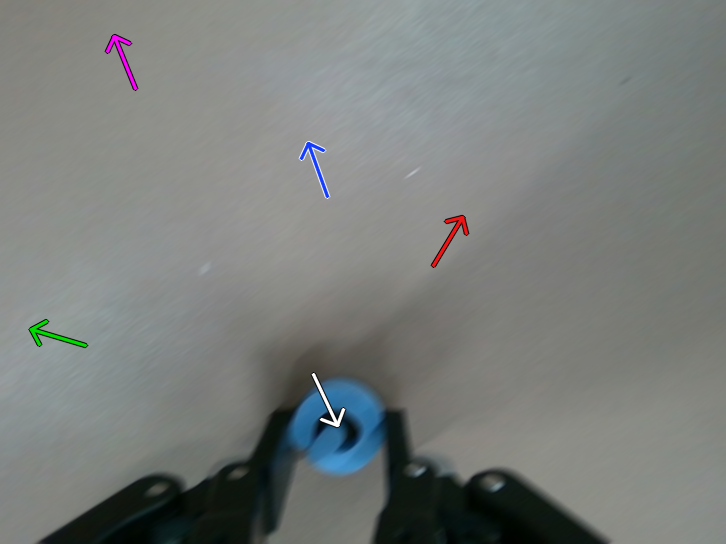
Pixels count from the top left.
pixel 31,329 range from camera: 151 millimetres
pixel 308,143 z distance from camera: 147 millimetres
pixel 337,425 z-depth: 146 millimetres
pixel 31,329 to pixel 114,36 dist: 102 millimetres
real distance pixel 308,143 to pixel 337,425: 95 millimetres
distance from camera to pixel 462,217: 153 millimetres
